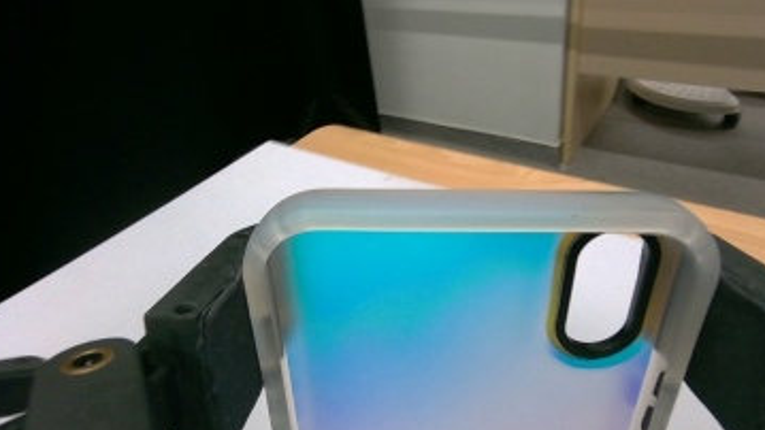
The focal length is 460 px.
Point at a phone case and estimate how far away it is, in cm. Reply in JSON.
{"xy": [433, 375], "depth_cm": 7.9}
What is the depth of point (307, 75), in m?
1.559
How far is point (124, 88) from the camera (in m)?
1.139
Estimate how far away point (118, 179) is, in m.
1.170
